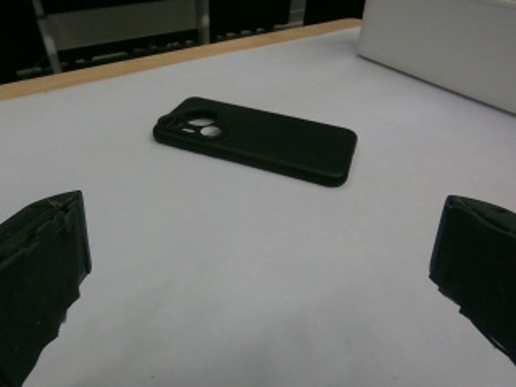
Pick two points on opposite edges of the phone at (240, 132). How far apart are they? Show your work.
Real size ≈ 16.0 cm
Opposite edges: (165, 114), (350, 160)
Size in pixels = √((350 − 165)² + (160 − 114)²) = 191 px
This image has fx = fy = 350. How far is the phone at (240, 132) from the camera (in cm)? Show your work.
Distance from the camera = focal length × real size ÷ size in pixels = 350 × 16.0 ÷ 191 = 29.3 cm
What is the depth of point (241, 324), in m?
0.175
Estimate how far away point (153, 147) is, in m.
0.292
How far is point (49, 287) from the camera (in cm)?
7.4
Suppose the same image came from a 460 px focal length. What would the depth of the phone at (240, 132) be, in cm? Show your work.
Distance from the camera = focal length × real size ÷ size in pixels = 460 × 16.0 ÷ 191 = 38.5 cm
